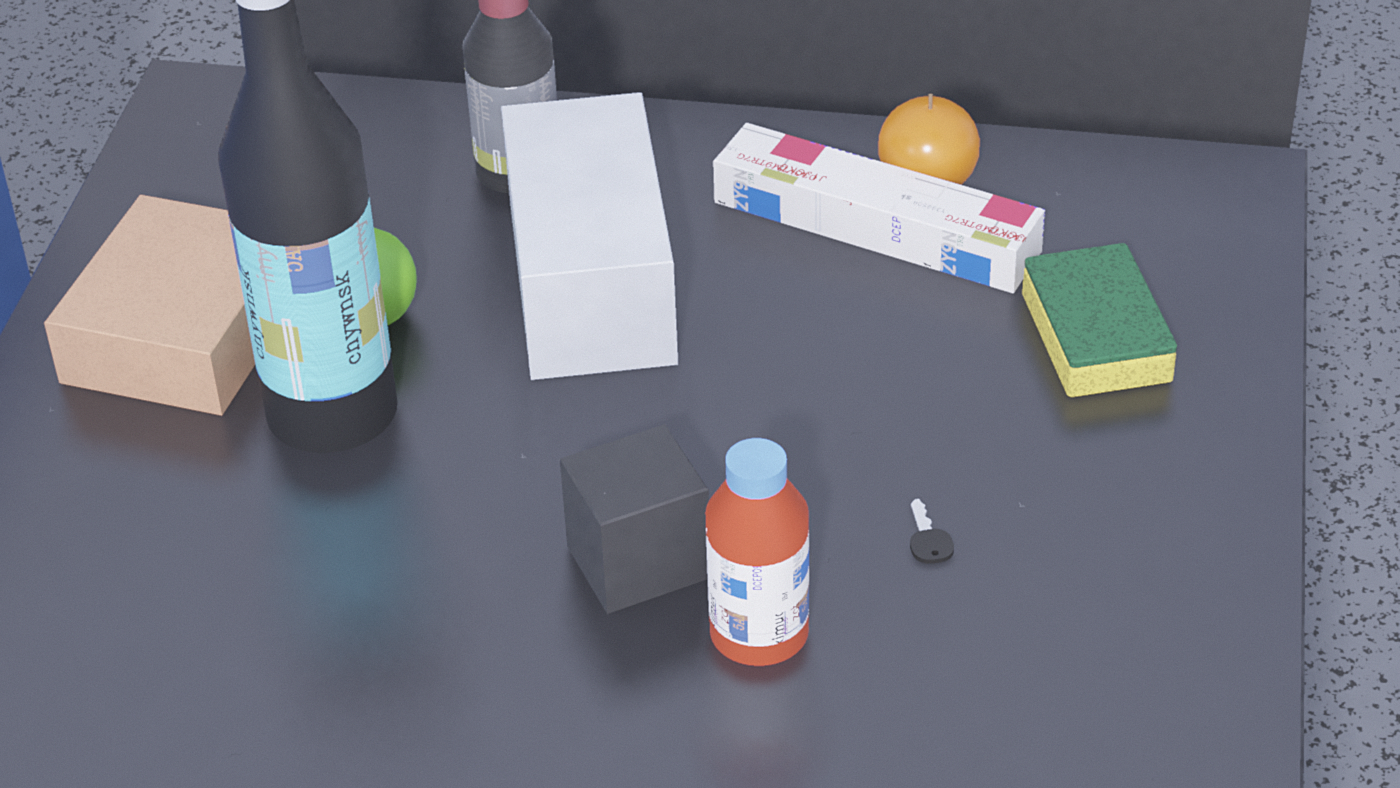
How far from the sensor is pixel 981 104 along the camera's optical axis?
206.2 cm

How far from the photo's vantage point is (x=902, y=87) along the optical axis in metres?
2.064

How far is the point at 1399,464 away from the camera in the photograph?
2352mm

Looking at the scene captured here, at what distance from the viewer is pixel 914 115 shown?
5.410 ft

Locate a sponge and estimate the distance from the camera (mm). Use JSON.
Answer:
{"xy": [1098, 320], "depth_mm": 1544}

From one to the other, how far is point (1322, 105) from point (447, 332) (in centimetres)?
141.7

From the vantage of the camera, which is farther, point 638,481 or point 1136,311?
point 1136,311

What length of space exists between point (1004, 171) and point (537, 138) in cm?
30.4

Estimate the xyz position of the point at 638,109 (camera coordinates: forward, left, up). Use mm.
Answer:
(1625, 37, 172)

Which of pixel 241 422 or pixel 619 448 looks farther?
pixel 241 422

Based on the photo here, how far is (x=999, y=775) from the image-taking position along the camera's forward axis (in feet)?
4.376

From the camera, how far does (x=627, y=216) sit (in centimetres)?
154.8

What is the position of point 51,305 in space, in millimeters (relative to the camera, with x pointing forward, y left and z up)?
(1625, 392, 54)

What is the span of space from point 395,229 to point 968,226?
1.168 feet

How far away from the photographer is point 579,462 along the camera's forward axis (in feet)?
4.630

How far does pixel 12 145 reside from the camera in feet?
9.048

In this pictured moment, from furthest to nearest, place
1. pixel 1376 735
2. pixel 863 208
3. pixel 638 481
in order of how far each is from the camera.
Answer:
pixel 1376 735
pixel 863 208
pixel 638 481

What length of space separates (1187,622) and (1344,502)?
961 mm
